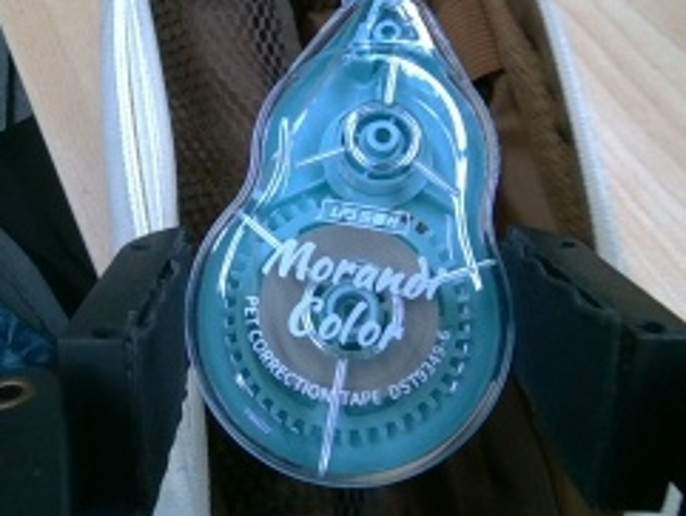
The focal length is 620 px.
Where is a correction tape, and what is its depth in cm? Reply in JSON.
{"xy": [348, 312], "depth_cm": 8.6}
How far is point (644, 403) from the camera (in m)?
0.069
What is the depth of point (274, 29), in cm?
18.8
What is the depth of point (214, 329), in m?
0.088
